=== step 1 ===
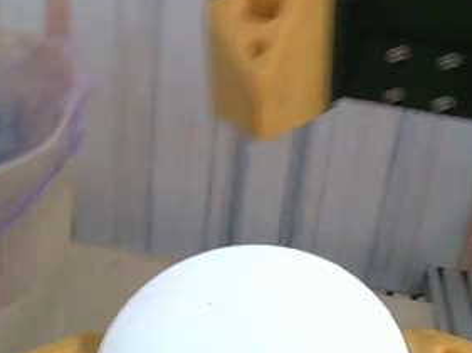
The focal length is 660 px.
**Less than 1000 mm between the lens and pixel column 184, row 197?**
Yes.

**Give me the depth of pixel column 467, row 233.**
796 mm.

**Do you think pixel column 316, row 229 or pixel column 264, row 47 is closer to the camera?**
Pixel column 264, row 47.

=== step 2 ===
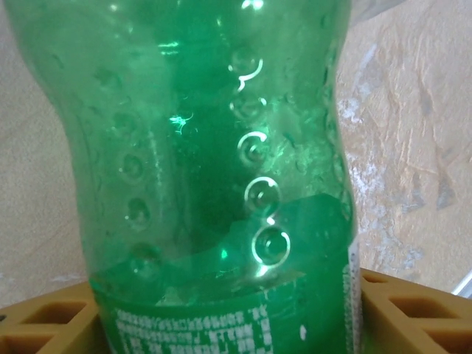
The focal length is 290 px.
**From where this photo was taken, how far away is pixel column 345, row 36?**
98 mm.

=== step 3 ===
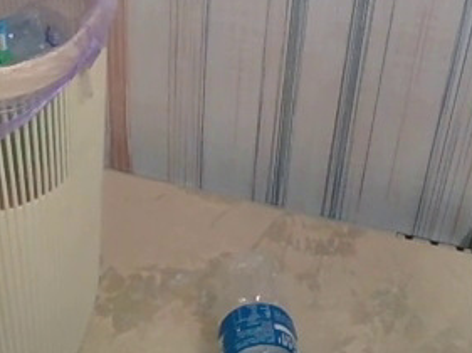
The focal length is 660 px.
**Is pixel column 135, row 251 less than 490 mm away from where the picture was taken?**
No.

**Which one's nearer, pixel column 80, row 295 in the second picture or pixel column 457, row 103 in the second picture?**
Pixel column 80, row 295 in the second picture.

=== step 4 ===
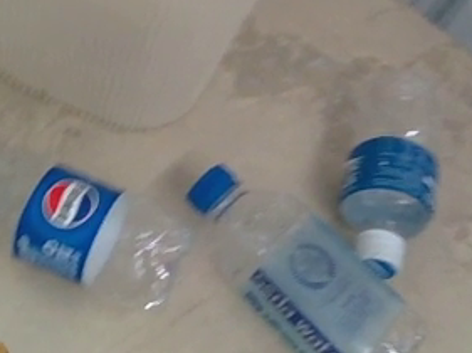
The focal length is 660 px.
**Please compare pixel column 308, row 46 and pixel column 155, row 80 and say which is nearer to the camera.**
Pixel column 155, row 80.

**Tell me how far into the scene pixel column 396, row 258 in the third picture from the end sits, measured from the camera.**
125 mm.

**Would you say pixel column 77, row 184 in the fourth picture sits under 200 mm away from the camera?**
No.

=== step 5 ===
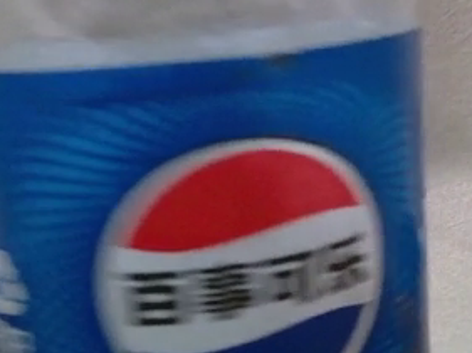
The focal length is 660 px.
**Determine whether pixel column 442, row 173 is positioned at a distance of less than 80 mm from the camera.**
No.

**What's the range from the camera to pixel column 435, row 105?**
121 mm.

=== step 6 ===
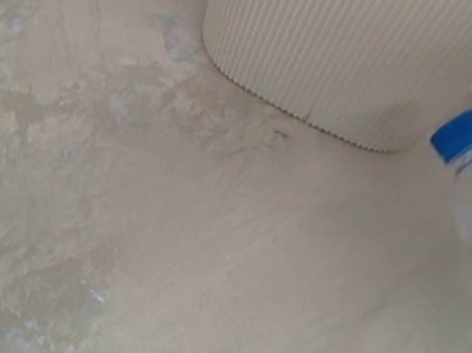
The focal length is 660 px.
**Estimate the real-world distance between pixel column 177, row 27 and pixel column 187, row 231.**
183 mm.

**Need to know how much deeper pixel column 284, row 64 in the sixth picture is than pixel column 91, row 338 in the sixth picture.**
98 mm.

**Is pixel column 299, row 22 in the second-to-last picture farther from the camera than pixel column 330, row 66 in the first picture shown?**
No.

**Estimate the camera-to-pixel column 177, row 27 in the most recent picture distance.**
514 mm.

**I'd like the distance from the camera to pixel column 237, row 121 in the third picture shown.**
829 mm.

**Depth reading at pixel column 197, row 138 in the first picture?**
793 mm.

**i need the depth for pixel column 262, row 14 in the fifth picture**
112 mm.

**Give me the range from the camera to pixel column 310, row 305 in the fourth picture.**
375 mm.

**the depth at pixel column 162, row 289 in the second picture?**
55 mm.

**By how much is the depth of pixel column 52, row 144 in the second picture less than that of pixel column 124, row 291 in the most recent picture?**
291 mm.

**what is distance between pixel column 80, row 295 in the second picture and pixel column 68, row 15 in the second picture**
73 mm.

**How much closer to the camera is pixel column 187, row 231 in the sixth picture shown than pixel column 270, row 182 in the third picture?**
447 mm.

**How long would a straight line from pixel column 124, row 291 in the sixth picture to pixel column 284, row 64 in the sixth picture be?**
190 mm.

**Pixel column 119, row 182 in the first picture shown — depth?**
838 mm.

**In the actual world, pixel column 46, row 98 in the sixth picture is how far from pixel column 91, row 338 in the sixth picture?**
168 mm.

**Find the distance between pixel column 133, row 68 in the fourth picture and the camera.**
399 mm.

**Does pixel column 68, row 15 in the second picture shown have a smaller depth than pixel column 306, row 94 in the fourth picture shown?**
Yes.

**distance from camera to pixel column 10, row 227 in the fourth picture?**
356 mm.

